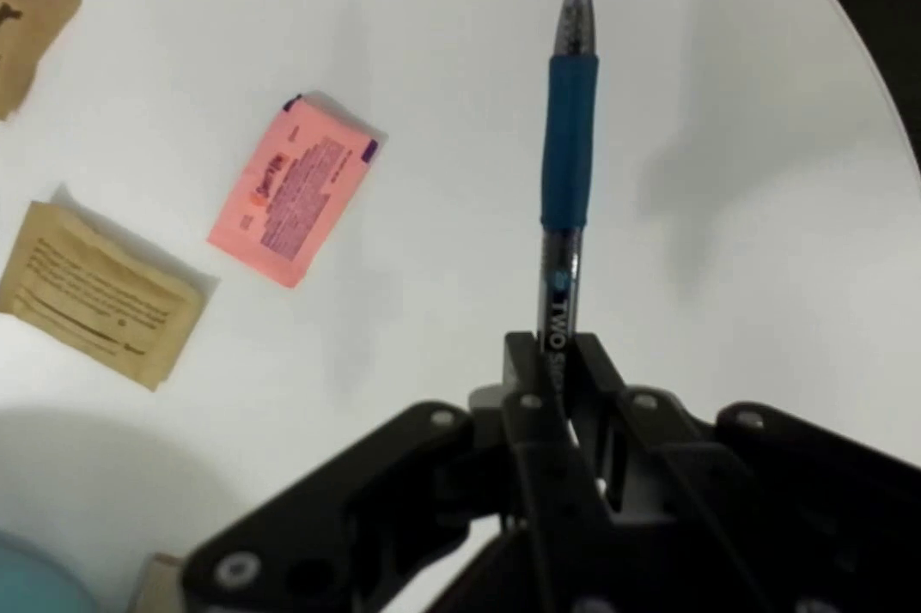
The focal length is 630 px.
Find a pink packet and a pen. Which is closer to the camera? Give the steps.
Pink packet: at (306, 169), depth ≈ 20.8 cm
Pen: at (573, 64), depth ≈ 14.2 cm
Compare the depths: 14.2 < 20.8
Closer to the camera: pen
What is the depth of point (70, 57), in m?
0.193
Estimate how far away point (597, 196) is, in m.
0.215
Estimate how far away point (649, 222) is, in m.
0.220
